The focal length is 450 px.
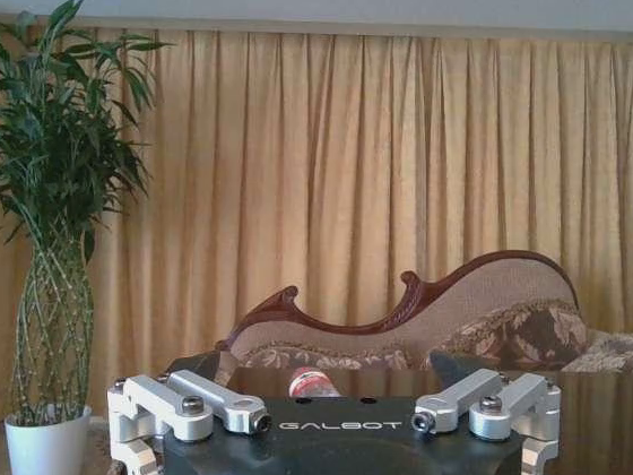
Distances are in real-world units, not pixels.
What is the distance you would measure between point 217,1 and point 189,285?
4.984ft

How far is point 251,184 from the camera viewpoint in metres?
2.639

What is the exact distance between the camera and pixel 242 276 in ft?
8.581

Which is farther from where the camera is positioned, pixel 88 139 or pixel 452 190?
pixel 452 190

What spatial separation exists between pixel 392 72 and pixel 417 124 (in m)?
0.345

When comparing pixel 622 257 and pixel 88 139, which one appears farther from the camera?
pixel 622 257

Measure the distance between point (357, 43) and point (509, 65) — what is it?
93.8 centimetres

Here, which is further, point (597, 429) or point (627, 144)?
point (627, 144)

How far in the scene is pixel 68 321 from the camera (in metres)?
1.837

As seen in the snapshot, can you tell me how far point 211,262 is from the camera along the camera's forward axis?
260.3 cm

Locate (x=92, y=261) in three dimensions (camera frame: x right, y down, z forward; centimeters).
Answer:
(-129.8, 14.1, 252.8)

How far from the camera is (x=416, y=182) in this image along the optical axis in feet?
8.721

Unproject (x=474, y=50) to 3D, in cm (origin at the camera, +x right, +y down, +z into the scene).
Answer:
(95.7, -113.7, 277.4)

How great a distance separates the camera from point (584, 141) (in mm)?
2778

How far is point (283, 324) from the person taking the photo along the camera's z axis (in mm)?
2033

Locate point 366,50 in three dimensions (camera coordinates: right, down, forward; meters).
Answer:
(0.298, -1.117, 2.714)

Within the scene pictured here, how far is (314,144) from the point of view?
8.744ft

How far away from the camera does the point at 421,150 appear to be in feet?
8.818

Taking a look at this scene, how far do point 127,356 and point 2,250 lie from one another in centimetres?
94.8

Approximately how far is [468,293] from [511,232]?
0.849 metres

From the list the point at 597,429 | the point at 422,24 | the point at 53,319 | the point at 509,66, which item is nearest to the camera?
the point at 597,429

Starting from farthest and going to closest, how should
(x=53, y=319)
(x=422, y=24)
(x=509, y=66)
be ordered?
1. (x=509, y=66)
2. (x=422, y=24)
3. (x=53, y=319)

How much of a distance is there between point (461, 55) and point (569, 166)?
93.8 centimetres
